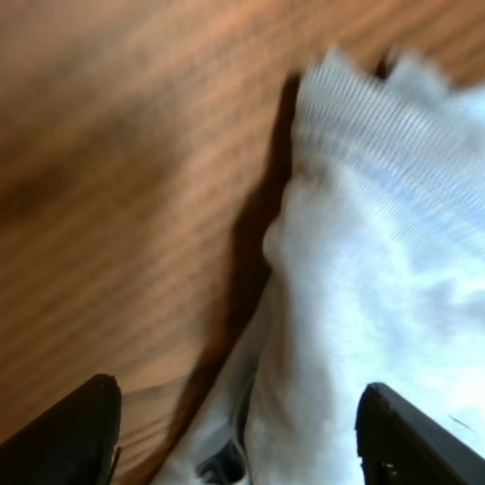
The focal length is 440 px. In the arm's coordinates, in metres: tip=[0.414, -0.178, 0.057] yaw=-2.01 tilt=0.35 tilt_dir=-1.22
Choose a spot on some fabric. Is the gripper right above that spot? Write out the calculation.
Fabric: at (461, 295)
Going straight down, the gripper lands at: (195, 301)
Gap right in the picture ~ 0.094 m
Gap up in the picture ~ 0.002 m
Picture right, in the arm's axes = (cos(yaw), sin(yaw)) = (cos(-2.01), sin(-2.01)) = (-0.425, -0.905)
Picture up, in the arm's axes = (-sin(yaw), cos(yaw)) = (0.905, -0.425)
Move = gap right * picture right + gap up * picture up = 0.094 * (-0.425, -0.905) + 0.002 * (0.905, -0.425) = (-0.038, -0.086) m
Goal = tip + move = (0.414, -0.178) + (-0.038, -0.086) = (0.376, -0.264) m
Length of the move = sqrt((-0.038)**2 + (-0.086)**2) = 0.094 m
Lined up (within 0.02 m)? 0.094 >= 0.02, so no
